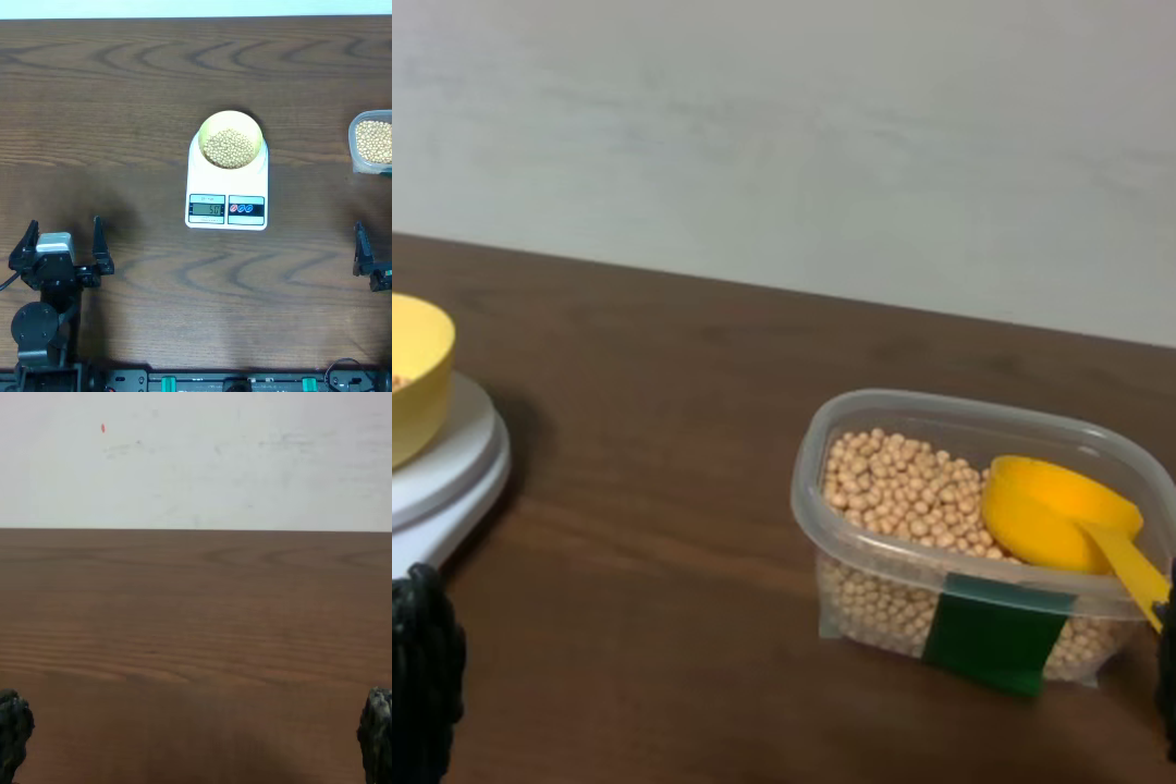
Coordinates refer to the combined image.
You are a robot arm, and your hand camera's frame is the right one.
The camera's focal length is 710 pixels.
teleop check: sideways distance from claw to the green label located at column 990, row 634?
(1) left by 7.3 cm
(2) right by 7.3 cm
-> 2
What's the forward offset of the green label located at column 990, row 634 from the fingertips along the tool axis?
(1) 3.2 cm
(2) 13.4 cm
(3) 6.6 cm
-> 2
